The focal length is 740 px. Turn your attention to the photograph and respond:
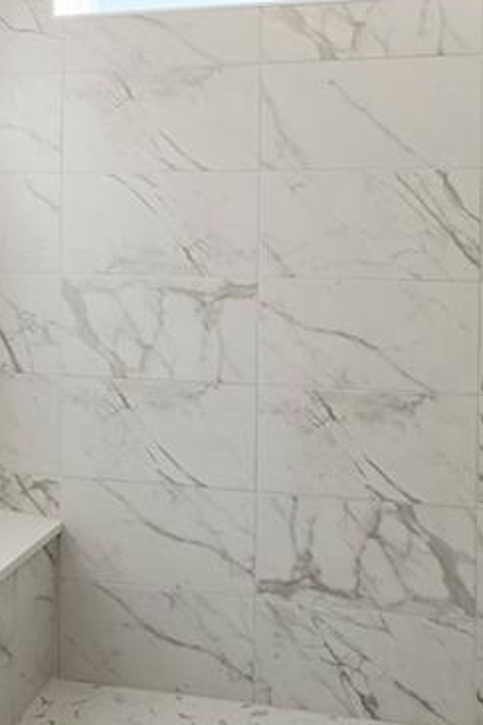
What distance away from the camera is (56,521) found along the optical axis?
2.20 metres

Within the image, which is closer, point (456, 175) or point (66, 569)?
point (456, 175)

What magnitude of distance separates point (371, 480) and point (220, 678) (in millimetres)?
707

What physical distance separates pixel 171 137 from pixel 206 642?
4.60 feet

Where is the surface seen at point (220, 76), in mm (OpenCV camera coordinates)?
(-57, -783, 1931)

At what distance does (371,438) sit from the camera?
6.52 feet

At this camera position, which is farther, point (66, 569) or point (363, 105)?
point (66, 569)

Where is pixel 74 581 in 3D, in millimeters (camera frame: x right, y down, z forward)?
(-484, 620, 2232)

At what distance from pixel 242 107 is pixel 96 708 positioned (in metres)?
1.68

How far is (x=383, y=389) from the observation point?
196 centimetres

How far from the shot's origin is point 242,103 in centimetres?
193

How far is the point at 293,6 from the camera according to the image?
1867 mm

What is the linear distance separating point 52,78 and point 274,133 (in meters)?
0.67

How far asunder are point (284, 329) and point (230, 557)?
2.12 feet

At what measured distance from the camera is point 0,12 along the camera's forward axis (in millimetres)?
2051

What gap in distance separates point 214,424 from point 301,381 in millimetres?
273

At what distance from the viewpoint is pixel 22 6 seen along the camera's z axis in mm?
2032

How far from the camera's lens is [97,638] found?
2.24 metres

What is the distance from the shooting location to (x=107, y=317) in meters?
2.09

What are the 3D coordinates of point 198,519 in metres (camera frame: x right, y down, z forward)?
(-0.12, 0.42, 2.12)
